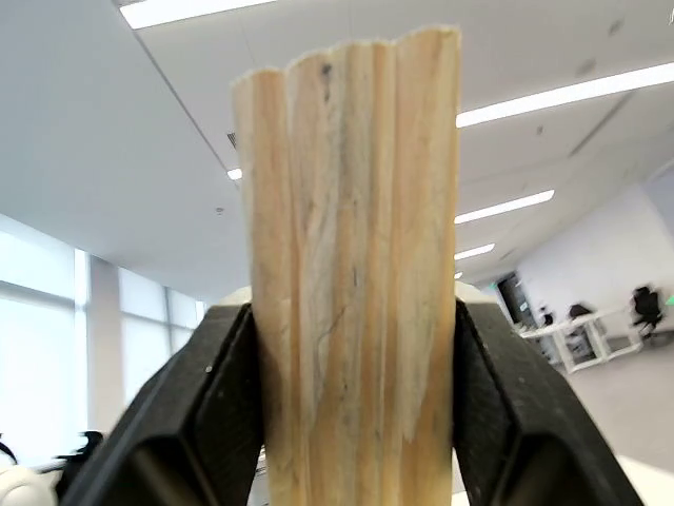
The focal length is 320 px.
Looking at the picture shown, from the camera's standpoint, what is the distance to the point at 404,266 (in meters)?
0.067

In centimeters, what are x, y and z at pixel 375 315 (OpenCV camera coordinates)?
(0.5, 1.0, 6.8)

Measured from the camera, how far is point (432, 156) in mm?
68

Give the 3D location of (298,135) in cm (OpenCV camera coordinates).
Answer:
(-1.1, -2.8, 6.9)

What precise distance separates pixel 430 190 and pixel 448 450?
0.191 feet

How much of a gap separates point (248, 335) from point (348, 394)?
0.083 feet

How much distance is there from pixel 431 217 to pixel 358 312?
2.5 cm

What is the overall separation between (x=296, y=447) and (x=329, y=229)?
0.166ft

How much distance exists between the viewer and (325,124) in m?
0.067

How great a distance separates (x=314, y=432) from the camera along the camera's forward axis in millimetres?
72

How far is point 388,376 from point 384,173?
0.142ft

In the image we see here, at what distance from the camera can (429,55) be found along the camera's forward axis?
0.219 feet

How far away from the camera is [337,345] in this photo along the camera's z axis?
0.225ft

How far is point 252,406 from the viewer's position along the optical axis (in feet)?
0.231

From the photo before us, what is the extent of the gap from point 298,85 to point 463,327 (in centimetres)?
6.2

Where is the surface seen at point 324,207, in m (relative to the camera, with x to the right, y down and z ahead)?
(-0.005, -0.013, 0.067)

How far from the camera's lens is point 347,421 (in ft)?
0.232

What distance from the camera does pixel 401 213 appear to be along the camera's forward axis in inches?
2.66
